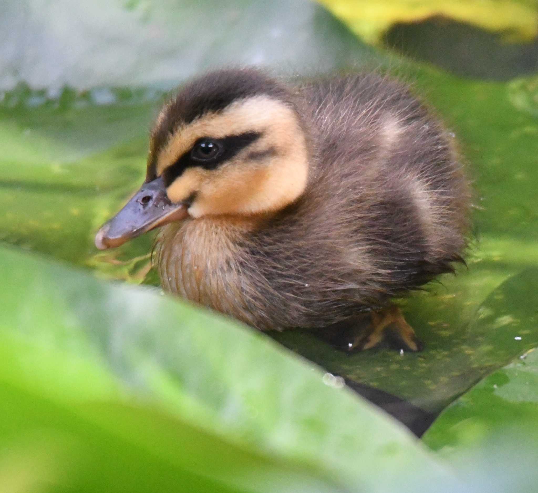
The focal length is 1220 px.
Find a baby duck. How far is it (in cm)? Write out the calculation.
Position in the image: (299, 200)
Edge pixels: (141, 189), (466, 214)
Apparent size = √((466 - 141)² + (214 - 189)²) = 326 px
True size ≈ 7.3 cm
Distance from the camera = focal length × true size / apparent size = 1220 × 7.3 / 326 = 27.3 cm
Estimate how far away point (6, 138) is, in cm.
32.7
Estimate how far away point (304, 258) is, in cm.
27.0
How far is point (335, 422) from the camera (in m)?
0.19
